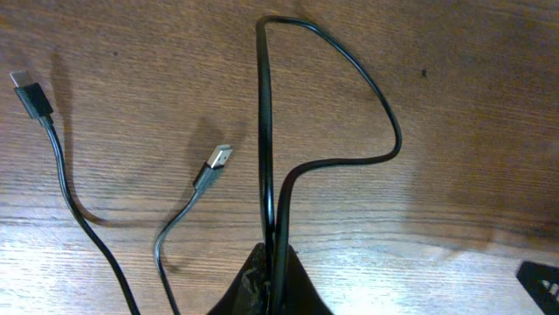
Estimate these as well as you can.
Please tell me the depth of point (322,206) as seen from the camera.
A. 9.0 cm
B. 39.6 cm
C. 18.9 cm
C
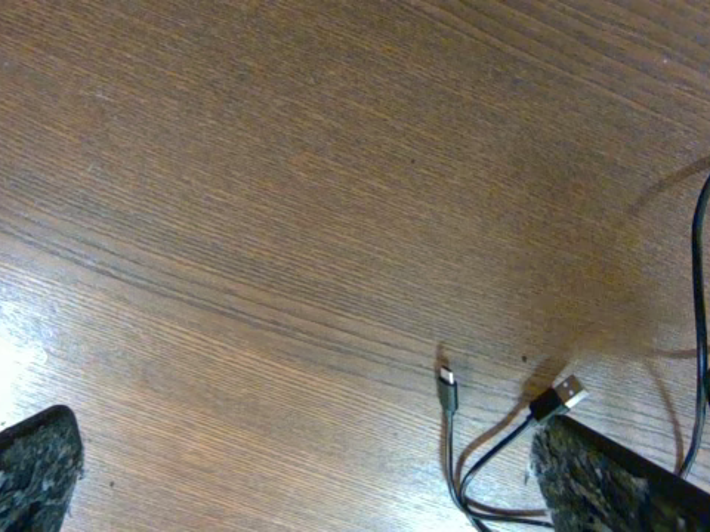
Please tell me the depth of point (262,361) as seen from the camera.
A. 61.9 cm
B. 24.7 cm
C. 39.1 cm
B
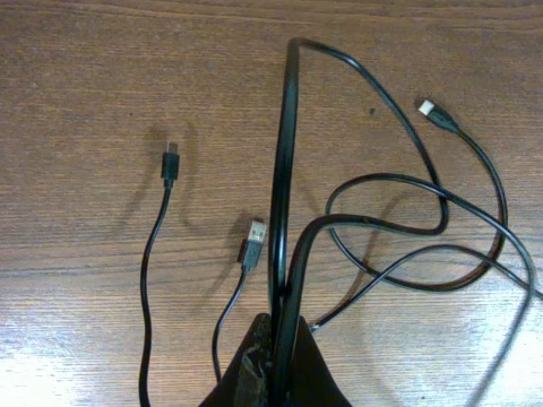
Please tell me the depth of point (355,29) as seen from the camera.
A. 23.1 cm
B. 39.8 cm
A
